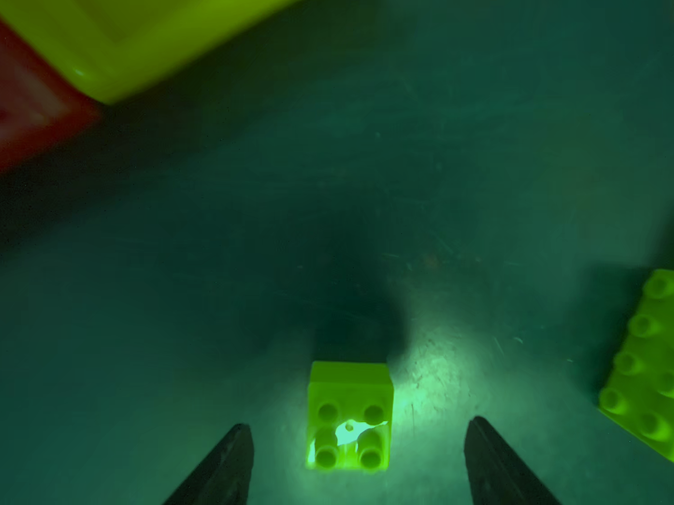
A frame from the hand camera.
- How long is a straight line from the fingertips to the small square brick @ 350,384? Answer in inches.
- approx. 0.4 inches
